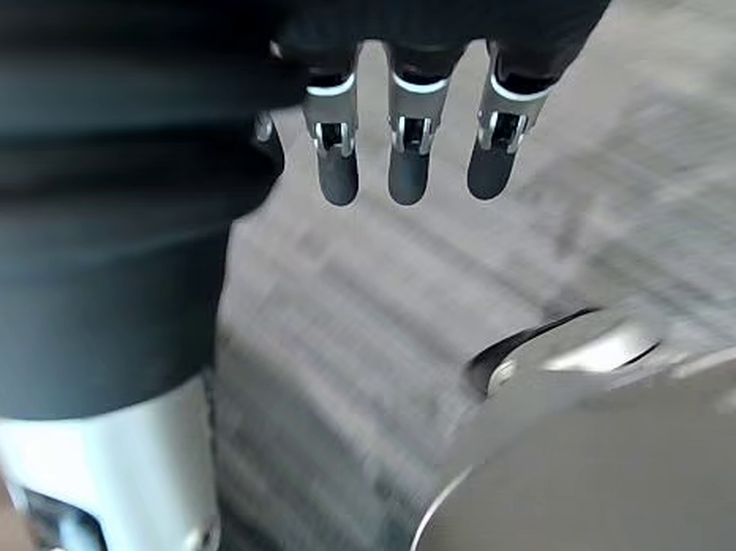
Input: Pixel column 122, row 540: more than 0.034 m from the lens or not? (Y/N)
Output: Y.
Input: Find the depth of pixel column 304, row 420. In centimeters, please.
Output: 71.5 cm.
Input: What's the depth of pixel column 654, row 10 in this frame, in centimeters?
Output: 58.1 cm.
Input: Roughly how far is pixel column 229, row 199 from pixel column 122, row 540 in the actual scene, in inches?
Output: 2.6 in.
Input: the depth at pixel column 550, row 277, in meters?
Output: 0.598 m.
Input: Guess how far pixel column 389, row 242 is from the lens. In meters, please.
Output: 0.691 m.
